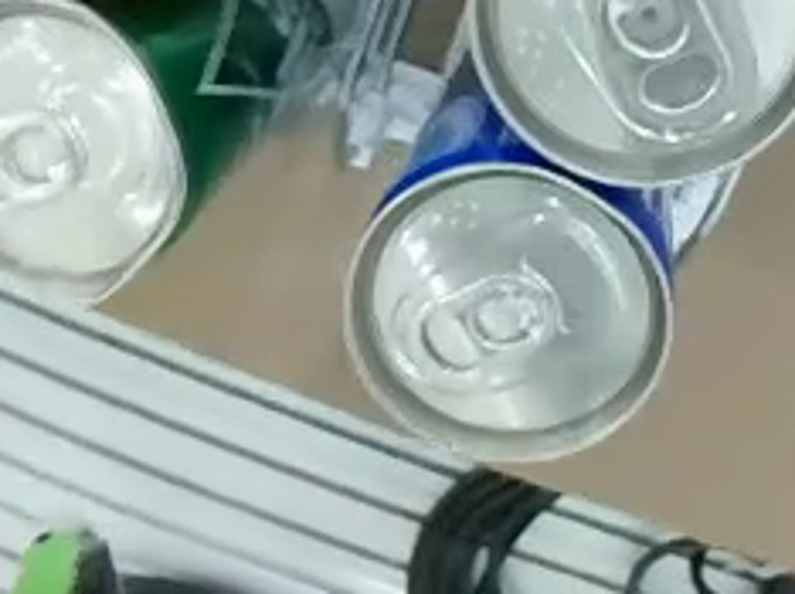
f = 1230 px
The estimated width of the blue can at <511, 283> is 5.1 cm.
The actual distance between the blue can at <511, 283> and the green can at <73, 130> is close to 7.2 cm.
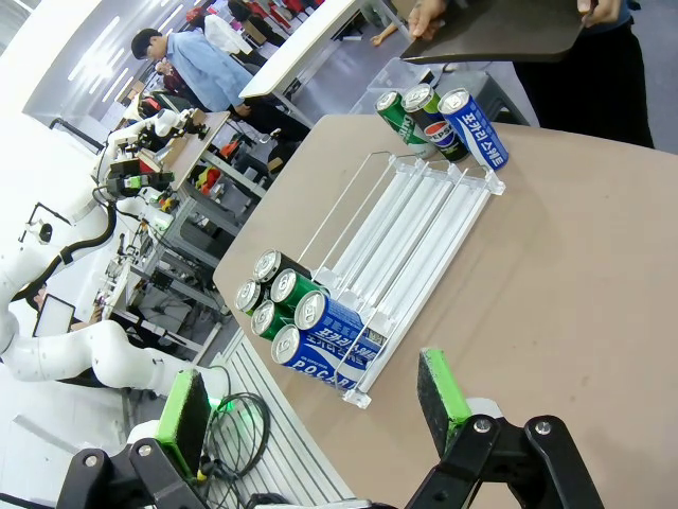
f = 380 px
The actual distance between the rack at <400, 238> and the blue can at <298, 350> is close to 26.7 cm.
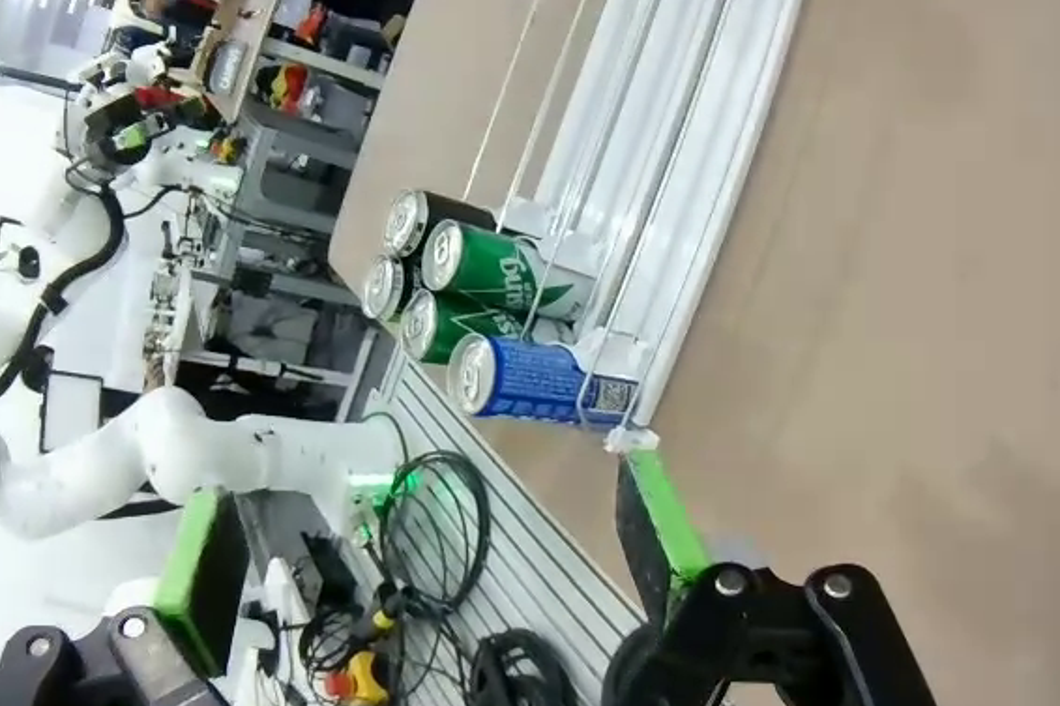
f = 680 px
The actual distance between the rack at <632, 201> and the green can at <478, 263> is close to 14.4 cm.
